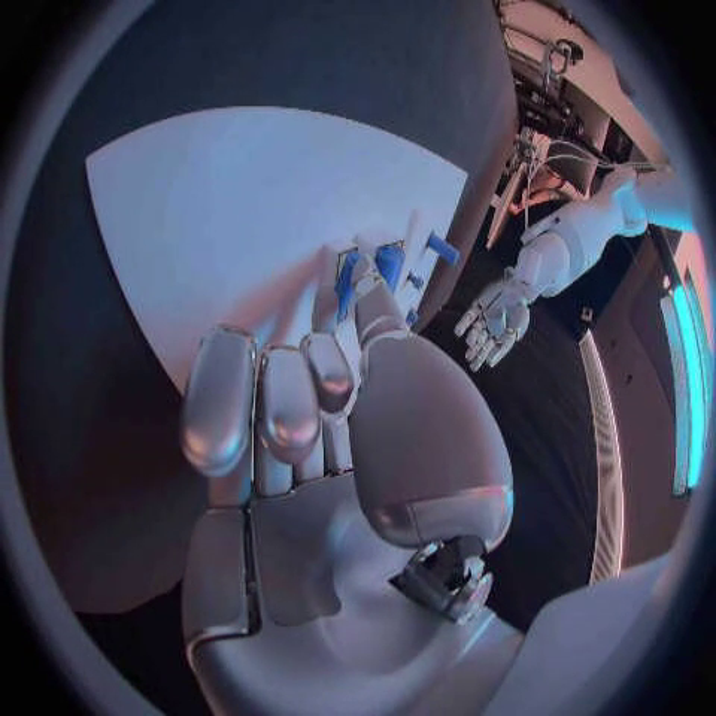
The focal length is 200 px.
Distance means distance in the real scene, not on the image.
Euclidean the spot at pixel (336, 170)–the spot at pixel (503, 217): 1698 mm.
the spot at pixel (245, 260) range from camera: 90 mm.
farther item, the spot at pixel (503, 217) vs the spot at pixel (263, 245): The spot at pixel (503, 217).
